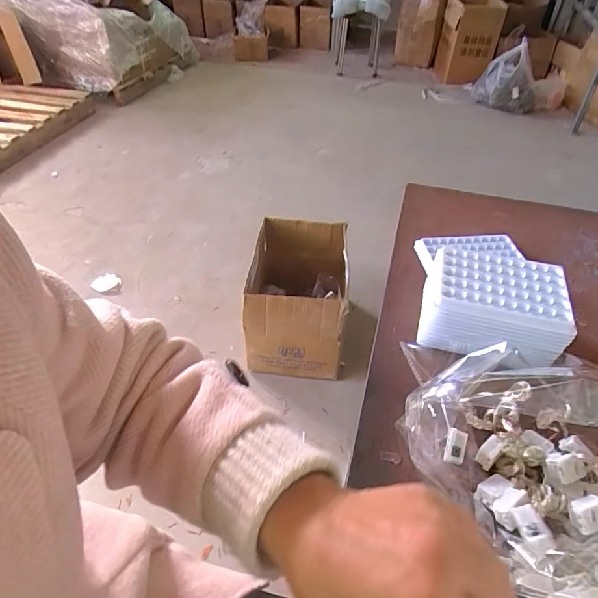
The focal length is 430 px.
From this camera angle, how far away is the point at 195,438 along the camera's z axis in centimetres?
27.1

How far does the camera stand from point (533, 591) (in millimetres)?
291

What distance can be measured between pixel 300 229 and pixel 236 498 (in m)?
1.180

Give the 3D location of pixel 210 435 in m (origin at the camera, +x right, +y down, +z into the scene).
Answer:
(-0.055, 0.085, 0.271)

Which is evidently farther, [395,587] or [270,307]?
[270,307]

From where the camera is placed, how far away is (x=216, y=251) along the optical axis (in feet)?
5.482

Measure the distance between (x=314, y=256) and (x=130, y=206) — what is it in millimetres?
1037

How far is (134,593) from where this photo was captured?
36.3 centimetres

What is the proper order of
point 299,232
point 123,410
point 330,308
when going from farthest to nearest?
point 299,232 > point 330,308 > point 123,410

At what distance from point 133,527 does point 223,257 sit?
49.63 inches

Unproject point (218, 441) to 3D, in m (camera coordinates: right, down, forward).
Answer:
(-0.050, 0.087, 0.267)

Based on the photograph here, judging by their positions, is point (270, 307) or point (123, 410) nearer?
point (123, 410)

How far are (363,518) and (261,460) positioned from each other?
6.4 centimetres

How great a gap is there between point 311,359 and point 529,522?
0.942m

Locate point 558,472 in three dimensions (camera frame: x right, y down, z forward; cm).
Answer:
(19.7, 13.1, 33.0)

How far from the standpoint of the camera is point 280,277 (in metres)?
1.507

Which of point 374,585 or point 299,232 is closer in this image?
point 374,585

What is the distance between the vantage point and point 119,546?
1.308ft

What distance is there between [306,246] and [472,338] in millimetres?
1006

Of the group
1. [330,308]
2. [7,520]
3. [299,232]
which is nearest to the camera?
[7,520]

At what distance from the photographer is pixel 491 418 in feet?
1.292

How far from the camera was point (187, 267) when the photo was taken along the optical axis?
1.668 metres

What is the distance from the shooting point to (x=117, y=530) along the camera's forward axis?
42.3cm
